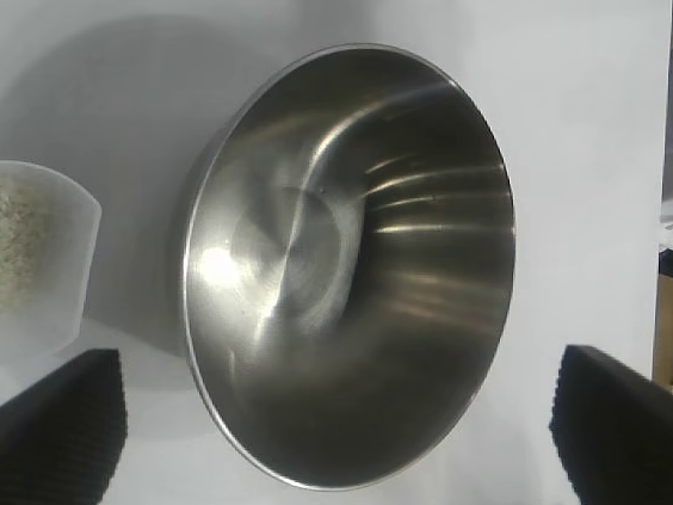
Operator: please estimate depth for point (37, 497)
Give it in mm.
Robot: Approximately 93 mm.
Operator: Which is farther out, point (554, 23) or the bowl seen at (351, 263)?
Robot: That's point (554, 23).
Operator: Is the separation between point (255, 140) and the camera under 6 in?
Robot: Nope.
